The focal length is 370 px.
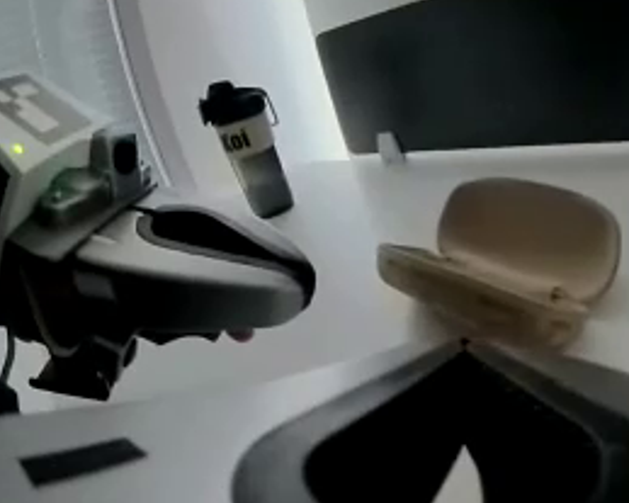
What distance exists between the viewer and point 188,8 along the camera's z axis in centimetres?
70.1

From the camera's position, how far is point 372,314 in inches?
12.64

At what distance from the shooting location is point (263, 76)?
2.734 ft

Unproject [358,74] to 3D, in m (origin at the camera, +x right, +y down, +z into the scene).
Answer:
(0.058, -0.296, 0.580)

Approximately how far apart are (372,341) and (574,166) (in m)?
0.34

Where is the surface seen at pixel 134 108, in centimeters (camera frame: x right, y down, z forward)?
(-36.8, -25.6, 71.9)

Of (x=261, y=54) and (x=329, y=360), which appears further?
(x=261, y=54)

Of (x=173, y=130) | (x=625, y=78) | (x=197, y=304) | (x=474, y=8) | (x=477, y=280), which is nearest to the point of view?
(x=197, y=304)

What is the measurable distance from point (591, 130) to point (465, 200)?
0.808ft

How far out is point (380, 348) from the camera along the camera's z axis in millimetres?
283

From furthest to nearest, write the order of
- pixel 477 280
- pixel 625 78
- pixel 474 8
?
pixel 474 8 > pixel 625 78 > pixel 477 280

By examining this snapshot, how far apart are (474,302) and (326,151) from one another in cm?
81.7

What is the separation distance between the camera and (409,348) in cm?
26.4

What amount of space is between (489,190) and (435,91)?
28.5 centimetres

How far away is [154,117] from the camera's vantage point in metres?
0.73

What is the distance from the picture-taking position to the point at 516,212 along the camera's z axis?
0.26 metres

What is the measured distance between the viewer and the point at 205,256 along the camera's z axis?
0.16 m

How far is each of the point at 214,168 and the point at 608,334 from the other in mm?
779

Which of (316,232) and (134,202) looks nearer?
(134,202)

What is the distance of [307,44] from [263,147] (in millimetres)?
463

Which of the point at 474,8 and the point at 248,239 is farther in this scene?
the point at 474,8

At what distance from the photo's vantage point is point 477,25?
15.22 inches

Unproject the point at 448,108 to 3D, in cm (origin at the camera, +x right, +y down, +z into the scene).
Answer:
(18.9, -21.2, 49.3)
